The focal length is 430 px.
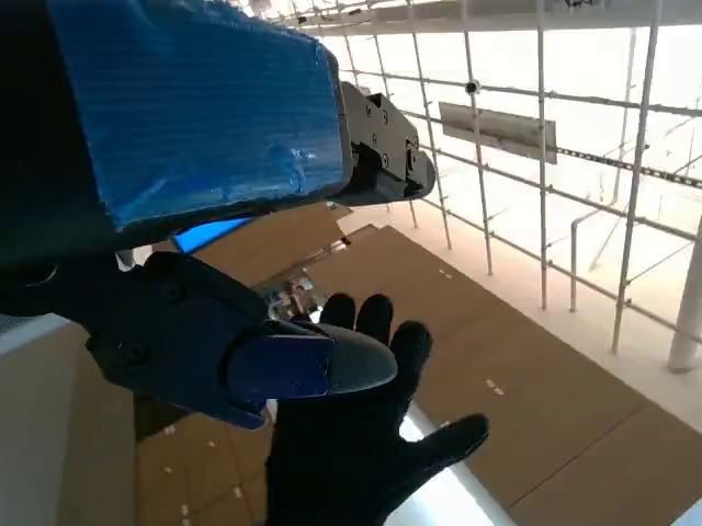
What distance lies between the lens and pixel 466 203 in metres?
3.705

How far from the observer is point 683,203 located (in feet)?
7.459

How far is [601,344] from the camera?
2578mm

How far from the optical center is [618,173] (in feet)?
7.946

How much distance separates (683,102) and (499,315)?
1401 millimetres

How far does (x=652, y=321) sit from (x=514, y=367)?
0.972 metres

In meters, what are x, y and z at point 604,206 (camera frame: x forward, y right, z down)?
(2.559, 1.530, -0.356)

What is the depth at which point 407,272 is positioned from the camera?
124.20 inches

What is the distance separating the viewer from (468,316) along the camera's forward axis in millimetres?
2676

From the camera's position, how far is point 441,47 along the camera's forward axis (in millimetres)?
3104

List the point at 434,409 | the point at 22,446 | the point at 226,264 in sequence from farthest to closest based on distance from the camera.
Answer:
1. the point at 226,264
2. the point at 434,409
3. the point at 22,446

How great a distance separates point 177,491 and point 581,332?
97.78 inches

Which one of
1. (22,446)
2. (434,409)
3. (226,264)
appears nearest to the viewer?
(22,446)

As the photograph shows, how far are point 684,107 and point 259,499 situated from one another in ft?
8.920

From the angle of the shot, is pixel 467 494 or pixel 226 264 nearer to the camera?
pixel 467 494

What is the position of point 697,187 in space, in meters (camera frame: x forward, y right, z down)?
(2.162, 1.764, -0.396)

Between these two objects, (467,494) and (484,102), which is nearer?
(467,494)

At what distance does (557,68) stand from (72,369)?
3.047 m

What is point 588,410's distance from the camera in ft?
6.589

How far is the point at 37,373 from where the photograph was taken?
5.928 feet

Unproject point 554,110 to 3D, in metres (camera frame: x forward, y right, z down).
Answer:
(2.574, 1.235, -0.940)

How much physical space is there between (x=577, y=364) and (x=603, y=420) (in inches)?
12.86

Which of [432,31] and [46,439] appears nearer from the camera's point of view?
[46,439]
